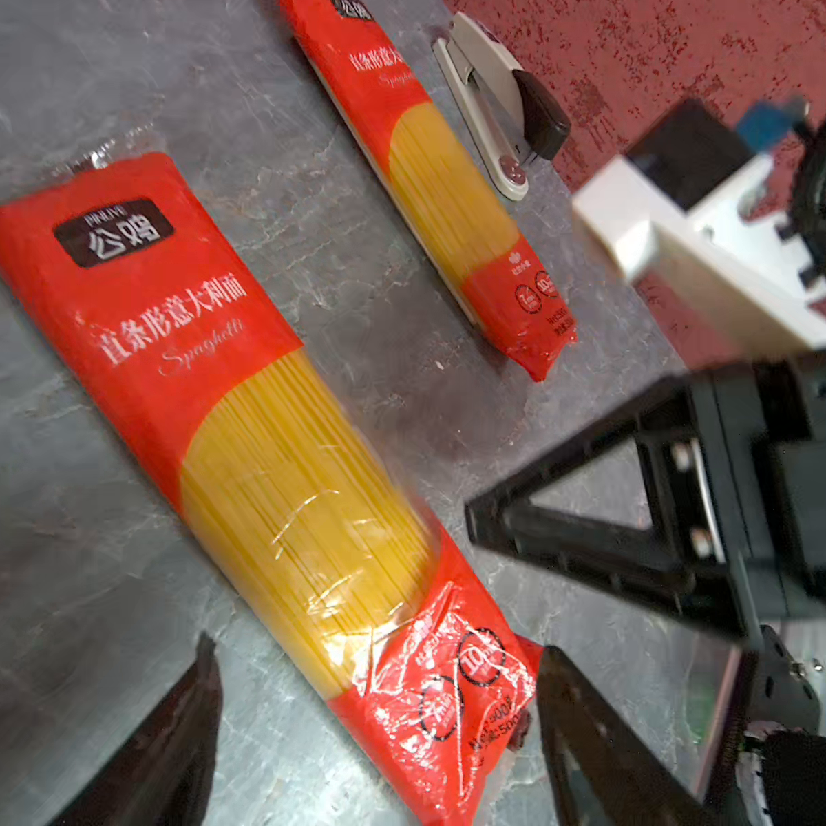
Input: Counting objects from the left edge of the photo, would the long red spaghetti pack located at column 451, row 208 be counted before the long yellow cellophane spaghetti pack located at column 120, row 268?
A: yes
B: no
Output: B: no
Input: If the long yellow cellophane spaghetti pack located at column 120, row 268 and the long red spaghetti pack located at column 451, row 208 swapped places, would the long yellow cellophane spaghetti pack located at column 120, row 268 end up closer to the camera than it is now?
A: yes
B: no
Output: B: no
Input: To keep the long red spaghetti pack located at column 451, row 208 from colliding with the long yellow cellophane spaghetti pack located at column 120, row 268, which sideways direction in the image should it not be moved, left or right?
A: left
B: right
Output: A: left
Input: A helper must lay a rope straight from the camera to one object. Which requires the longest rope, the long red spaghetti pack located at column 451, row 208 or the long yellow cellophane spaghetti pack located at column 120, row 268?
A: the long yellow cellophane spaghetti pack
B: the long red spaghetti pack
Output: B: the long red spaghetti pack
